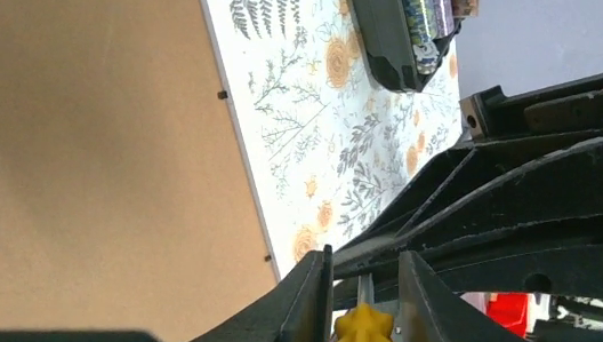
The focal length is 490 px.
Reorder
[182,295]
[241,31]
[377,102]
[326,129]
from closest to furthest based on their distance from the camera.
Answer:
[182,295], [241,31], [326,129], [377,102]

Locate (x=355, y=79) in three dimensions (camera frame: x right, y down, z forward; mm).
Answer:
(55, -91, 491)

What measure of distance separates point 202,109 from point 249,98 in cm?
6.9

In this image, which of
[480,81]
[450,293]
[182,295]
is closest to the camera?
[450,293]

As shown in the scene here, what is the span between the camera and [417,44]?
485 millimetres

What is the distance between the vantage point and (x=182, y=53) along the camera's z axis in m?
0.28

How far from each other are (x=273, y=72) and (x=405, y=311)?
0.30m

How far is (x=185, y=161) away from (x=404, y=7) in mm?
284

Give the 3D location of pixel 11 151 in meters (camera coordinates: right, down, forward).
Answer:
(-0.112, -0.007, 0.210)

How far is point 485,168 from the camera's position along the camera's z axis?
17.9cm

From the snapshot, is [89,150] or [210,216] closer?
[89,150]

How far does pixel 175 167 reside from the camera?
0.28 m

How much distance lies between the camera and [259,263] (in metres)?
0.34

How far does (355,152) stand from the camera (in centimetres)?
50.0

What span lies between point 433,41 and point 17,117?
1.440 feet

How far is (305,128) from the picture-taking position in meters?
0.42

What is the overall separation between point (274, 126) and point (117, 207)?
0.529 feet

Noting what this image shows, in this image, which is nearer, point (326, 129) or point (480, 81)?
point (326, 129)

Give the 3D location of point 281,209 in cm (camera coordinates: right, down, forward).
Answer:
(-1.5, 3.1, 39.9)

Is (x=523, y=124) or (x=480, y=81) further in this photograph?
(x=480, y=81)

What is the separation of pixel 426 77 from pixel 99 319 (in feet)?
1.27

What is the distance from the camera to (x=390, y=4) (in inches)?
17.78

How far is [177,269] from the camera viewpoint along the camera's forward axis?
28.3 centimetres
